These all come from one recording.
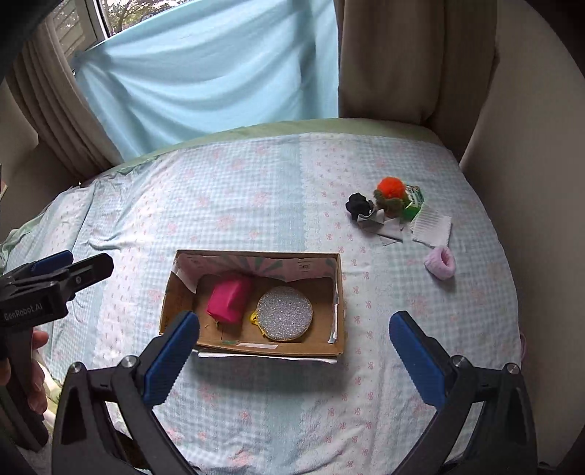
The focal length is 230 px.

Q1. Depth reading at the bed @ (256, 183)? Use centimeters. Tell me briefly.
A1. Somewhere near 59.8 cm.

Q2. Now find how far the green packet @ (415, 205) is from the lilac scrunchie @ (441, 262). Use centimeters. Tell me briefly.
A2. Around 15.7 cm.

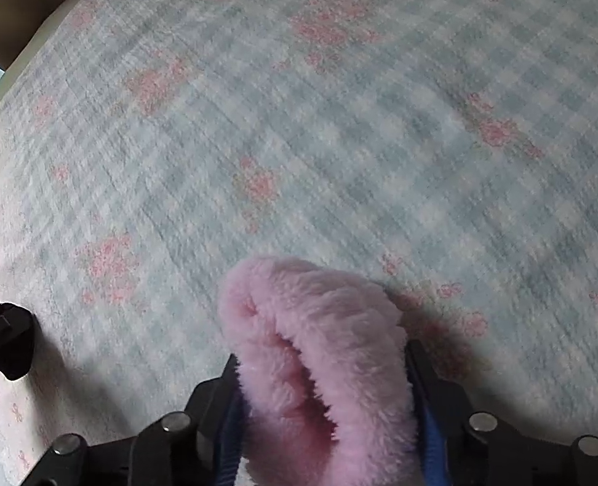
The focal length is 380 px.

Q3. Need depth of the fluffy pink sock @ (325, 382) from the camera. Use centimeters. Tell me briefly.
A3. 8.9 cm, roughly.

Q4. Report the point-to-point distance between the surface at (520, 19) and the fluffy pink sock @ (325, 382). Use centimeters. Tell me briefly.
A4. Straight line: 17.6 cm.

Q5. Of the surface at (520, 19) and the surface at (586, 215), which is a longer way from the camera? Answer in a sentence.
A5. That would be the surface at (520, 19).

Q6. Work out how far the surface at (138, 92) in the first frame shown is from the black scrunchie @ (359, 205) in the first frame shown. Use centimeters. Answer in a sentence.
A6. That's roughly 114.4 cm.

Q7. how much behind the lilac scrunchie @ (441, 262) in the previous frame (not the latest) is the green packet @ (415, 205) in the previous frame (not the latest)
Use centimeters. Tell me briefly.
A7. About 8.6 cm.

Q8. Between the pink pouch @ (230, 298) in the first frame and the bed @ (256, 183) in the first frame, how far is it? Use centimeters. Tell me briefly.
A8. ~33.6 cm

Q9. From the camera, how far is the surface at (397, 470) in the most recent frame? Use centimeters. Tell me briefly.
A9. About 7.8 cm from the camera.

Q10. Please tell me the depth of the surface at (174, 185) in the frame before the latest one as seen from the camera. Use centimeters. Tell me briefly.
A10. About 64.9 cm from the camera.

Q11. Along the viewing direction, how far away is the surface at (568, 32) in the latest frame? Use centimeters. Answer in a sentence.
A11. It's about 12.1 cm away.

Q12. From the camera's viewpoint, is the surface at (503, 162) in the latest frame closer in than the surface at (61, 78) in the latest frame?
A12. Yes

